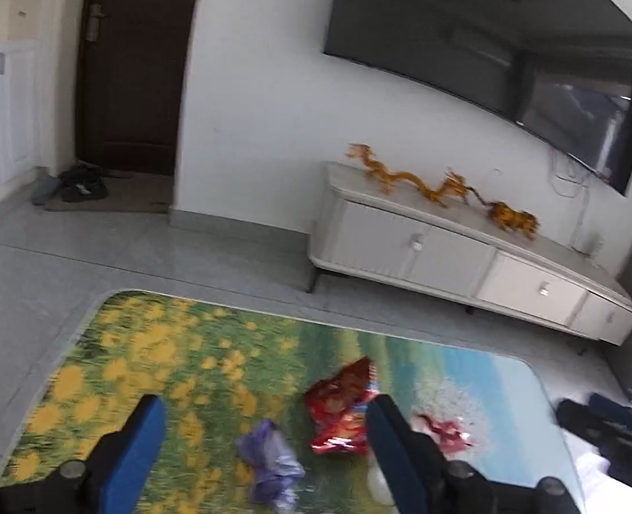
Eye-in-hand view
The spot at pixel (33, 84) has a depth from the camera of 1.4 m.
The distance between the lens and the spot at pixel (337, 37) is 1.0 m.
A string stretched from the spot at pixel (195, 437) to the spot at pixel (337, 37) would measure 1.2 m.
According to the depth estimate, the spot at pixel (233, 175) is 1.4 m from the camera.
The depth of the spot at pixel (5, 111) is 1.2 m.
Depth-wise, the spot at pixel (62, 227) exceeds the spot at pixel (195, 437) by 1.0 m.
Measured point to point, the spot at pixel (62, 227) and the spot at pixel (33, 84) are 1.0 m apart.
